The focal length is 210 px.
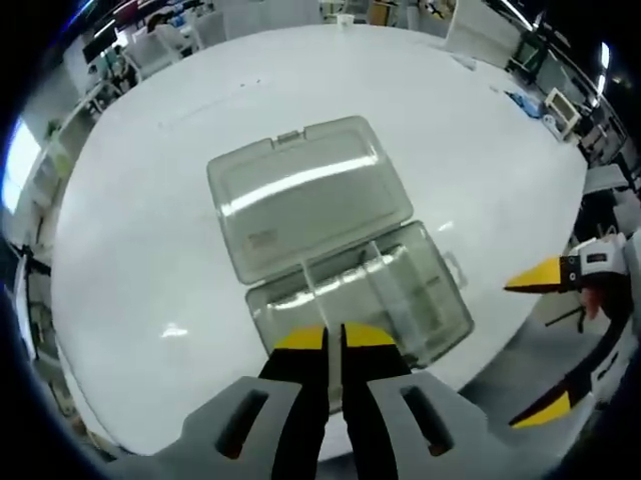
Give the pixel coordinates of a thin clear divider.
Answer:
(310, 290)

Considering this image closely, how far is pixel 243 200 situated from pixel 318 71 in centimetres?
38.7

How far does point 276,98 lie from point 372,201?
0.284 m

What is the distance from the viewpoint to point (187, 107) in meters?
0.323

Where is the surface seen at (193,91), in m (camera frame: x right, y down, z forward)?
(-0.331, -0.345, 0.353)

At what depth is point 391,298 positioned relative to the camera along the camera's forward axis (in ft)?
0.651

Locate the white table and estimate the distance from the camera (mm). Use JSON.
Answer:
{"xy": [150, 250], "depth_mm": 205}

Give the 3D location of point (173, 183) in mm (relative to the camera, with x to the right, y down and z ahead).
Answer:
(-228, -72, 245)

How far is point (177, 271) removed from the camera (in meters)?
0.198

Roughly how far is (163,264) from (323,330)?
0.224 m

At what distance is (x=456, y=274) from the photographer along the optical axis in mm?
211

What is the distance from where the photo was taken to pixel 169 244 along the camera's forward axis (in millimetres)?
210

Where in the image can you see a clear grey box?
[401, 300]

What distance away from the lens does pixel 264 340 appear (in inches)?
5.61

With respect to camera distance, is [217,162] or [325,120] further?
[325,120]

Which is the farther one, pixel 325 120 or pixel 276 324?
pixel 325 120

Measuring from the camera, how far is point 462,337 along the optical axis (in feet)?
0.460

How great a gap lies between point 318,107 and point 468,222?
0.289m

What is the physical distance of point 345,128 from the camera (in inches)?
7.74

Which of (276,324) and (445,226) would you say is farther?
(445,226)
